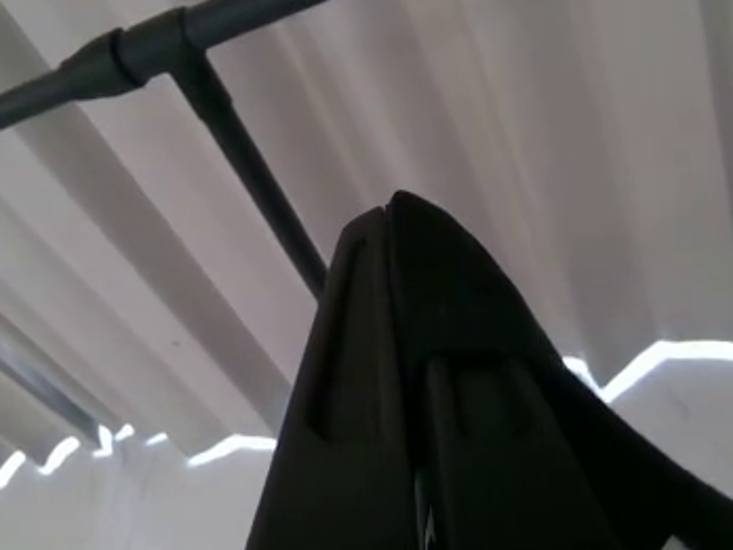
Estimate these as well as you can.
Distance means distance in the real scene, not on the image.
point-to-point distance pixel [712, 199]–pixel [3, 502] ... 5.9 ft.
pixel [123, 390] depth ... 5.1 ft.
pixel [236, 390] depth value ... 4.9 ft.
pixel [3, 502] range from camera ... 5.8 ft.
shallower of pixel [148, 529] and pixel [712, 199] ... Pixel [712, 199].
